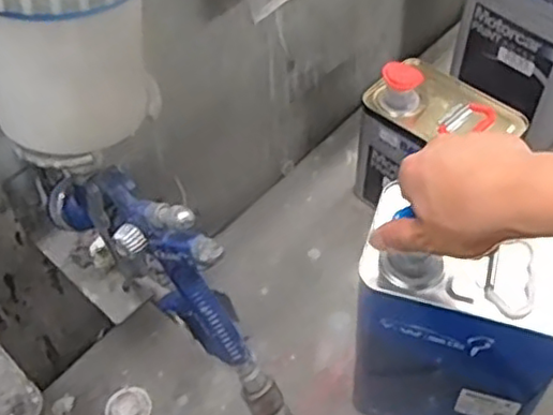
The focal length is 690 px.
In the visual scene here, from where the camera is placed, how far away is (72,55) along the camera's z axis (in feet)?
1.180

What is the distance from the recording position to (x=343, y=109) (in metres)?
0.968

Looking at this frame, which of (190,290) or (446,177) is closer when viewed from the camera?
(446,177)

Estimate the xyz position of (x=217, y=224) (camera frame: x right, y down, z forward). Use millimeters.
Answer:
(-72, 20, 872)

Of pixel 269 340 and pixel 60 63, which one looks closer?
pixel 60 63

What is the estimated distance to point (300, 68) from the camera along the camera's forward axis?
836mm

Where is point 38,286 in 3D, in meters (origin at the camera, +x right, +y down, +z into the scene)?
(-0.223, 0.073, 0.680)

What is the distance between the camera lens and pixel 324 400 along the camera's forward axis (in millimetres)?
737

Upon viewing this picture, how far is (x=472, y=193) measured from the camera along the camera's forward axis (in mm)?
398

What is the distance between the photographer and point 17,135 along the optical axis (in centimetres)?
41.0

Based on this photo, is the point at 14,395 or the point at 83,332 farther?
the point at 83,332

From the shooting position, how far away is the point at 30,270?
65.4 centimetres

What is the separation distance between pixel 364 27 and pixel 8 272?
542 mm

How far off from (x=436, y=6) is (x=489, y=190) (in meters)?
0.732

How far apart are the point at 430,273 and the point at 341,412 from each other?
0.267 metres

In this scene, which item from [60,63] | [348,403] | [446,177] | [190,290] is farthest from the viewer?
[348,403]

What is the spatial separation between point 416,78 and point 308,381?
0.343 metres

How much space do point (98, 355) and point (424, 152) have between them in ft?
1.547

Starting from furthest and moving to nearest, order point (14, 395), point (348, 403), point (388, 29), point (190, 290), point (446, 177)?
1. point (388, 29)
2. point (348, 403)
3. point (14, 395)
4. point (190, 290)
5. point (446, 177)

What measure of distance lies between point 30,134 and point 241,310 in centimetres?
41.3

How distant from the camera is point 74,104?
0.377 metres

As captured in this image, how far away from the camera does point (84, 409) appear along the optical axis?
29.09 inches

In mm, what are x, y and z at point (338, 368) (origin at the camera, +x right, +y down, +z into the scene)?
(67, 172, 757)
